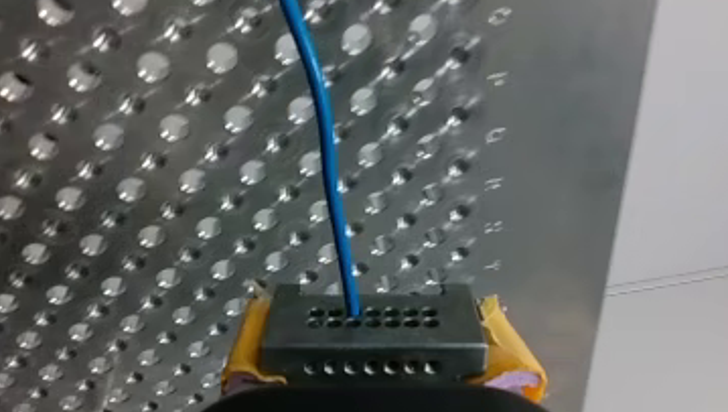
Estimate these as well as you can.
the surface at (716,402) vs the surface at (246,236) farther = the surface at (716,402)
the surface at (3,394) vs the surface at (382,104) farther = the surface at (3,394)
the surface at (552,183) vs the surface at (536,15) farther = the surface at (552,183)
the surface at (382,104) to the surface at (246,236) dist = 6.9 centimeters
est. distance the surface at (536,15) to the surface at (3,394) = 25.1 centimeters
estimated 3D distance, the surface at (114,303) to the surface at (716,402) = 88.0 centimeters
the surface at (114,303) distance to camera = 23.0 centimeters
